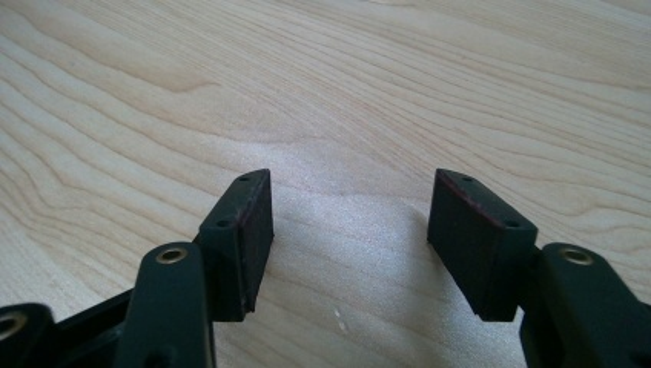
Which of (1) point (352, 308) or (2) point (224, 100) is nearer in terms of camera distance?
(1) point (352, 308)

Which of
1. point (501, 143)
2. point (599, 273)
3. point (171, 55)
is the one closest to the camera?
point (599, 273)

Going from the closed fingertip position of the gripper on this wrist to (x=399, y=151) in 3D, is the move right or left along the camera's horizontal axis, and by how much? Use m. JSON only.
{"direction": "right", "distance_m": 0.021}

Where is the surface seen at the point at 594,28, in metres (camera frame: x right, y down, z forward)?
(0.134, -0.077, 0.165)

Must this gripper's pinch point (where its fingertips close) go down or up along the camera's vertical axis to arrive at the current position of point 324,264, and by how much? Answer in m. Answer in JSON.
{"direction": "down", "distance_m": 0.021}

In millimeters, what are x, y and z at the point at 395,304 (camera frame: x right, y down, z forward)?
(22, 38, 106)

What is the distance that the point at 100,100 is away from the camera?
14.4 centimetres

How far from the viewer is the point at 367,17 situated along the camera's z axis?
168mm

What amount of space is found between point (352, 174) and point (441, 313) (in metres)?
0.06

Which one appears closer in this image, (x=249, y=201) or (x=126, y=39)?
(x=249, y=201)

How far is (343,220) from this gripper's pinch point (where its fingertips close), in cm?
0.9

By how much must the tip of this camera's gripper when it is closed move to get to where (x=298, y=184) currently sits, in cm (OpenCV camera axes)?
(-1.9, -0.6, 1.3)

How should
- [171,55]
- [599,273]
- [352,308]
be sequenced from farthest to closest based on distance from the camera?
1. [171,55]
2. [352,308]
3. [599,273]

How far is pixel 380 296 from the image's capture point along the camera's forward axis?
10.7 cm

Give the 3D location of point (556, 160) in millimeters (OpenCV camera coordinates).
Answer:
(91, -9, 131)

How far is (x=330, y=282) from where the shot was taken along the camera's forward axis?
10.9cm

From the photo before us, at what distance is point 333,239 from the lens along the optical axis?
4.55 inches

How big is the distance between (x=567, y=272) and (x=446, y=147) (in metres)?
0.08

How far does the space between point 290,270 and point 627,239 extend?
0.12 metres

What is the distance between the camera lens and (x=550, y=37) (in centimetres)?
16.2

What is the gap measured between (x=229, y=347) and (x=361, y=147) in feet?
0.28

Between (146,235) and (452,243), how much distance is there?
100 mm

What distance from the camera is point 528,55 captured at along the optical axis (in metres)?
0.16

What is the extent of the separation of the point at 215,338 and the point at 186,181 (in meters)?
0.06

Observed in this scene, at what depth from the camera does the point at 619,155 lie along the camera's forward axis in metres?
0.13

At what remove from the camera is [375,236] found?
0.12 meters
